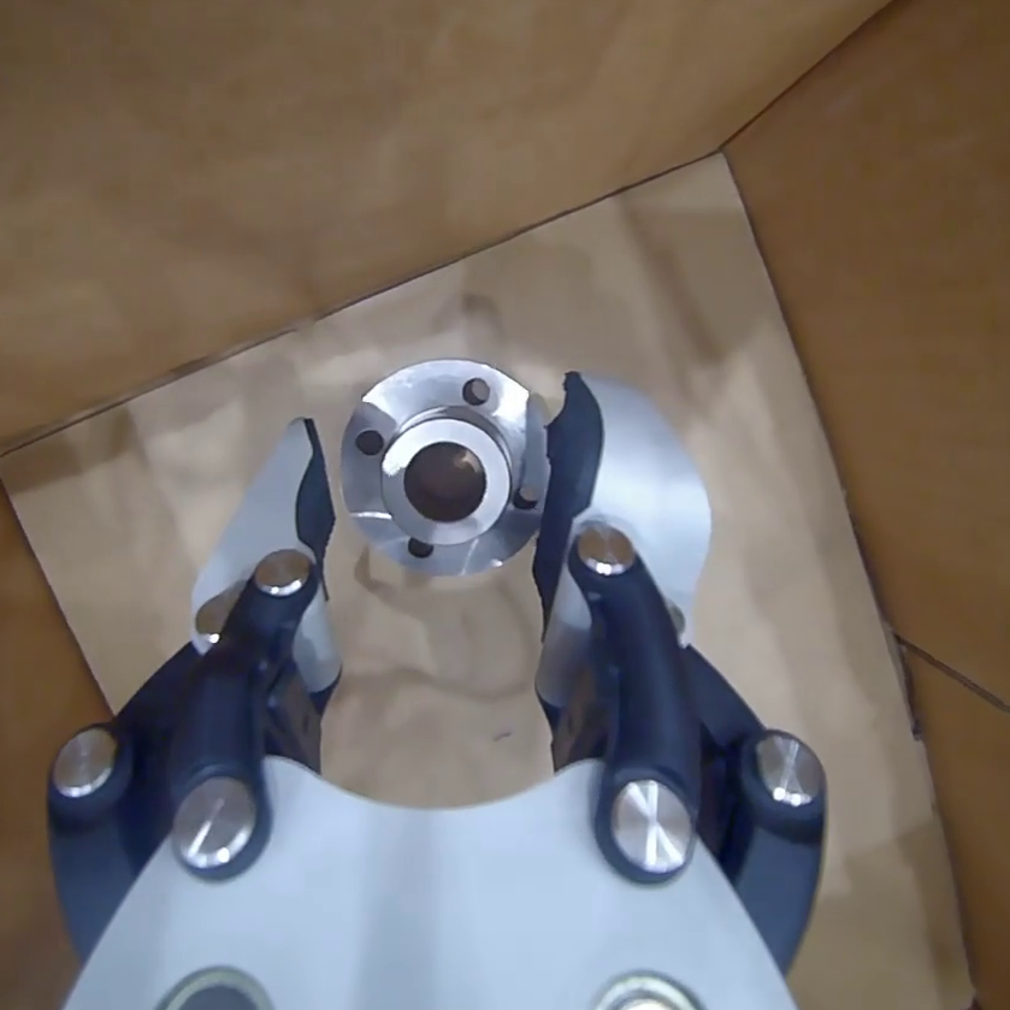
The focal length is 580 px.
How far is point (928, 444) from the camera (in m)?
0.11
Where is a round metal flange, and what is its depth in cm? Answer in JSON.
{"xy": [443, 482], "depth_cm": 13.8}
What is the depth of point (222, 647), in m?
0.08
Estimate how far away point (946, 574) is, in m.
0.12
